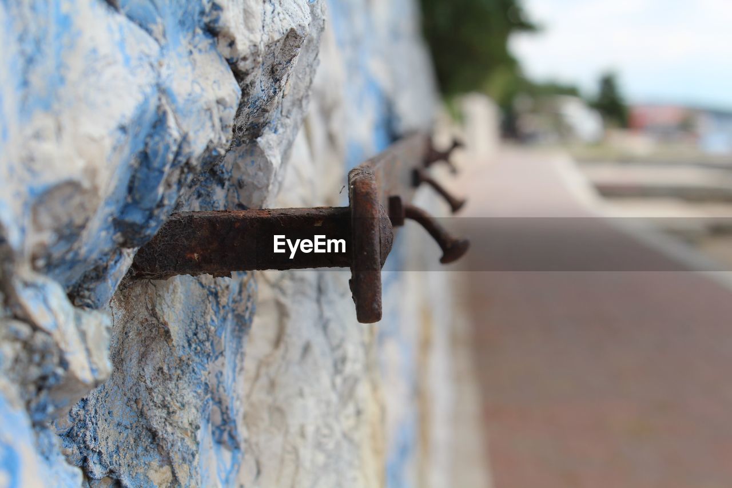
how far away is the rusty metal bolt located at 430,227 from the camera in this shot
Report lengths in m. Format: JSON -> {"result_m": 0.717}
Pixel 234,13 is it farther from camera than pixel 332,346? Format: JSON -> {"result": false}
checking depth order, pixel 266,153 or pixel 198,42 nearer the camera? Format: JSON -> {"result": "pixel 198,42"}
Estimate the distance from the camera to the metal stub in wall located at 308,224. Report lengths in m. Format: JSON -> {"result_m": 0.535}
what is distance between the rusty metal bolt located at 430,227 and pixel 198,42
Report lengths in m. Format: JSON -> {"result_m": 0.262}
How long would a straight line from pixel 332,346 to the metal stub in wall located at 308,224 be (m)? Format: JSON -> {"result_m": 0.247}
